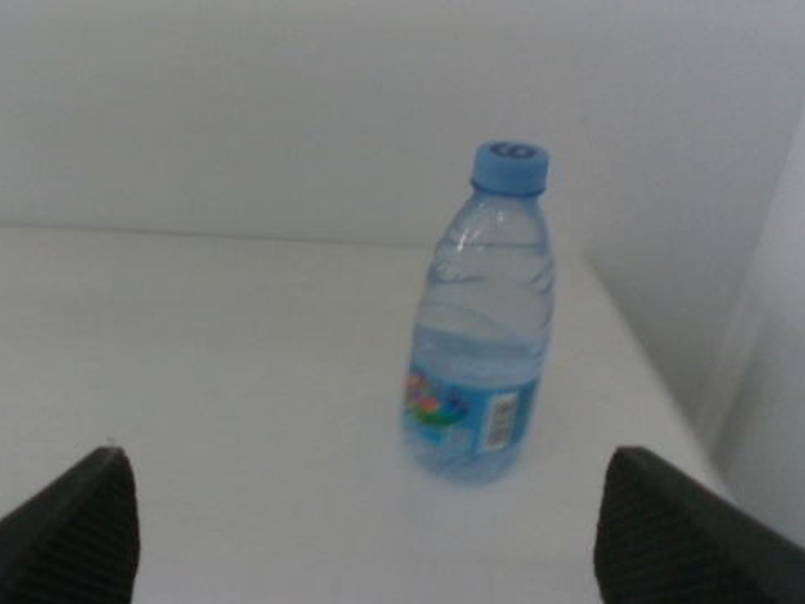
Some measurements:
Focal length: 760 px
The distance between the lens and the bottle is 339 millimetres.
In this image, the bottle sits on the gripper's right.
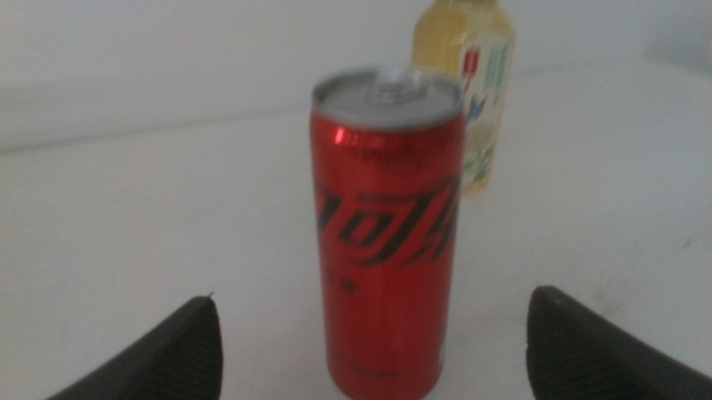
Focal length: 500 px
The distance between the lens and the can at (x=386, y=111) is 160 millimetres.
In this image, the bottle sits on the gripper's right.
